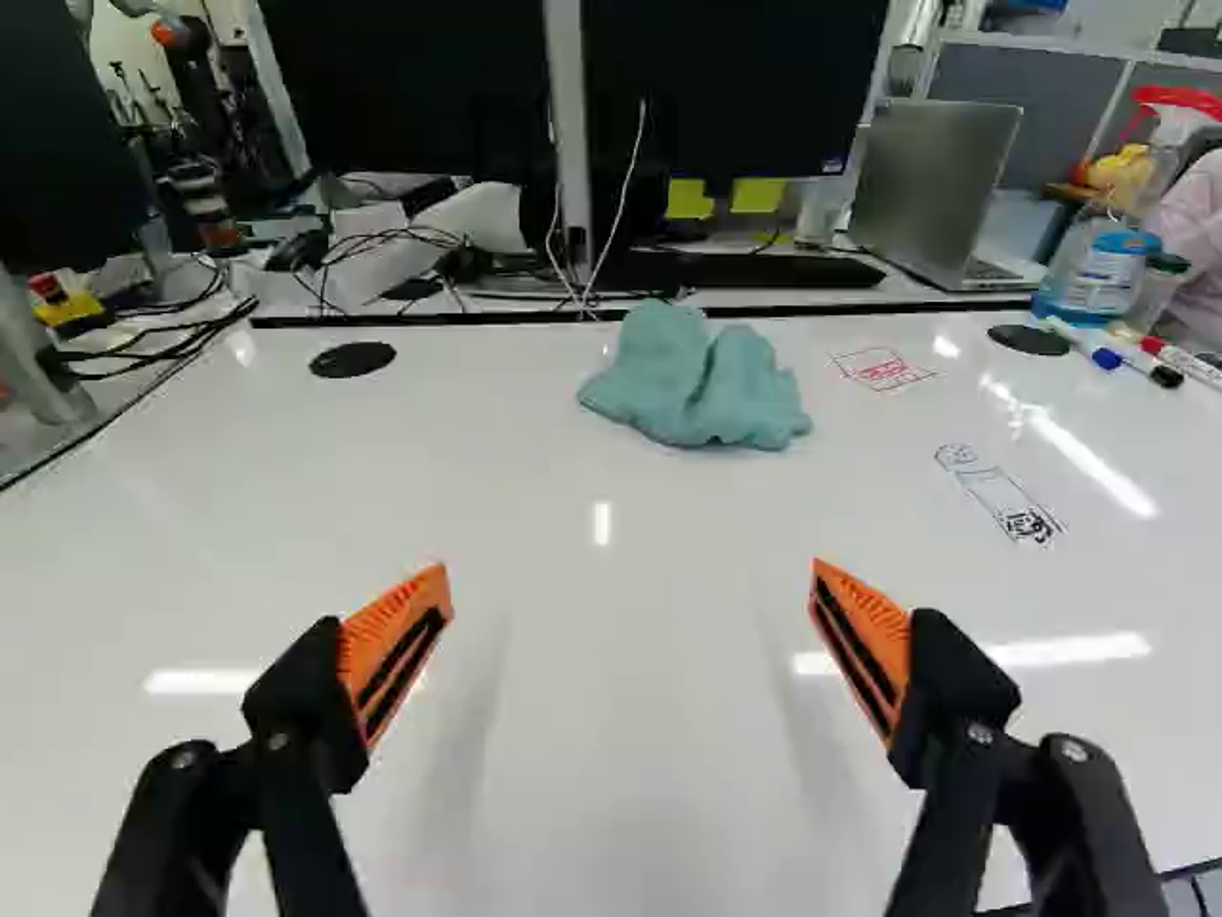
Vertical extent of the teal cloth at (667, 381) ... 0.044 m
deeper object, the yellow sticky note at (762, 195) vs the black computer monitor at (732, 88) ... the yellow sticky note
